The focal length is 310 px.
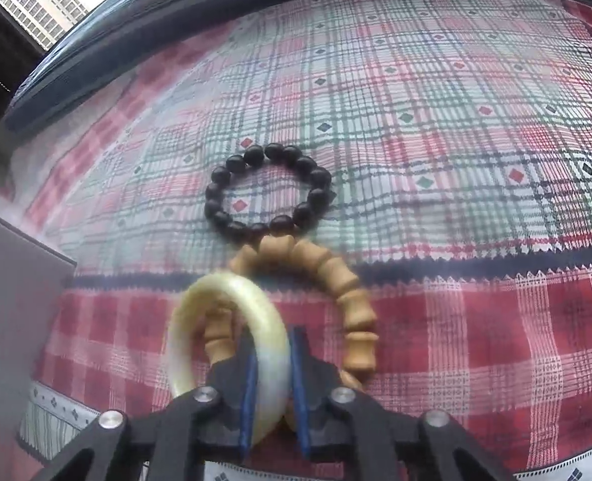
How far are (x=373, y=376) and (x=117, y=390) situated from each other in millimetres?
150

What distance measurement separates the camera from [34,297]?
182mm

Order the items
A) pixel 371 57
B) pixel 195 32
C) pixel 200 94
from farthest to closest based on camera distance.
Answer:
pixel 195 32 → pixel 200 94 → pixel 371 57

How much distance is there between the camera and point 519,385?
9.1cm

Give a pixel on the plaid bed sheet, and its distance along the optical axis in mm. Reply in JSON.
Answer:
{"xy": [478, 156], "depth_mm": 144}

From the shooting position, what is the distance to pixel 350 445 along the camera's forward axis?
60 mm

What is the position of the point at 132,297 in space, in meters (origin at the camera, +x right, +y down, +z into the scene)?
(-0.104, 0.036, 0.175)

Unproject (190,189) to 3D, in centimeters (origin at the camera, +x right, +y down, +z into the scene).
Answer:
(-7.2, -3.5, 20.1)

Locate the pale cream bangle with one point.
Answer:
(223, 312)

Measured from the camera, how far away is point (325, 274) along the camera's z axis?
13.5cm

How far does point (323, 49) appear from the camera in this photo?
234 millimetres

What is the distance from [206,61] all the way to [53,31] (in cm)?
52.7

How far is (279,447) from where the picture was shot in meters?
0.112

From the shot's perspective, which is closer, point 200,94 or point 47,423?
point 47,423

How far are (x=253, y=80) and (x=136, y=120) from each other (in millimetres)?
146

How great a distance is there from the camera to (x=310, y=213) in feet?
0.511

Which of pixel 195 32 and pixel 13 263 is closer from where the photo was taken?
pixel 13 263

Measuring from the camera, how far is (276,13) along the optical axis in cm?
27.9

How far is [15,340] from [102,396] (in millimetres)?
110

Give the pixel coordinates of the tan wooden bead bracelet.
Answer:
[347, 292]
